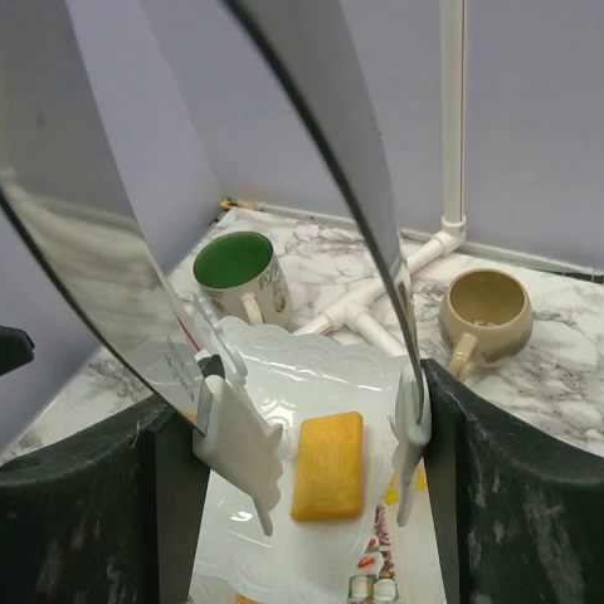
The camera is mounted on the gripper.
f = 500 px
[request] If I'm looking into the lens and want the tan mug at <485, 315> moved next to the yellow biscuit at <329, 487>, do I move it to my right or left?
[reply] Right
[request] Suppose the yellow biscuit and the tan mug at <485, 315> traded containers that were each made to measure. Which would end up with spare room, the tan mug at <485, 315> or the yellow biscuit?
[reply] The yellow biscuit
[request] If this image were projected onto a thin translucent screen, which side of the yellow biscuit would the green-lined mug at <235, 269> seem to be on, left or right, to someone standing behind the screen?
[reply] Right
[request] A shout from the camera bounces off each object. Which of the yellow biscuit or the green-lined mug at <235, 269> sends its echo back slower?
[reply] The green-lined mug
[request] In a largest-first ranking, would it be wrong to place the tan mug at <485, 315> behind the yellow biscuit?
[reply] Yes
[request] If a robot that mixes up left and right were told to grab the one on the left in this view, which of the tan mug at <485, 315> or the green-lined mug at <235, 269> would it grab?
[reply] The tan mug
